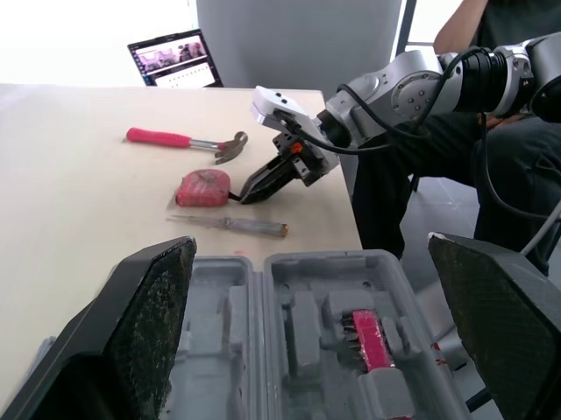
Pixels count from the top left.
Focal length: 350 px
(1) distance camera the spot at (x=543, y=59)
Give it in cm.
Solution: 30.7 cm
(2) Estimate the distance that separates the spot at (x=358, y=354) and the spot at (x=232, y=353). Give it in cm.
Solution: 8.7 cm
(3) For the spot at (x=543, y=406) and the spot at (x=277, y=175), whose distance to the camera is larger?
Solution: The spot at (x=277, y=175)
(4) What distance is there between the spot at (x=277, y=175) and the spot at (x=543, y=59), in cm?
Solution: 26.5 cm
